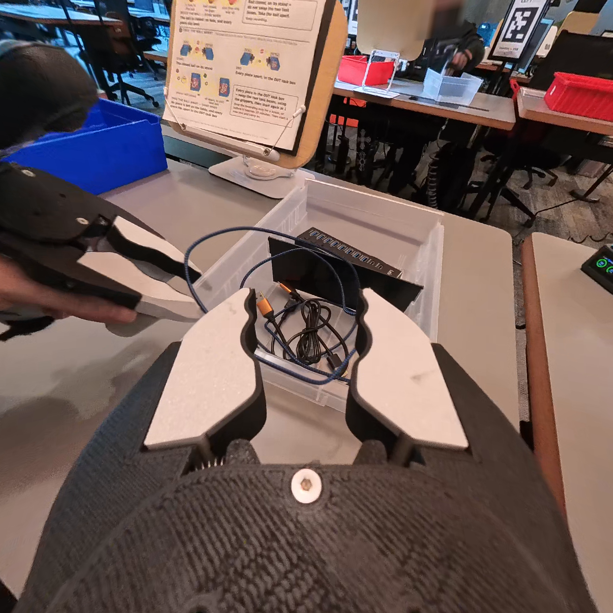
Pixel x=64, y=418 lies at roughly ten inches from the camera.
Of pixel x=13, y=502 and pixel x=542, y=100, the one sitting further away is pixel x=542, y=100.
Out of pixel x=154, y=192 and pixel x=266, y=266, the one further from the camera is pixel x=154, y=192.
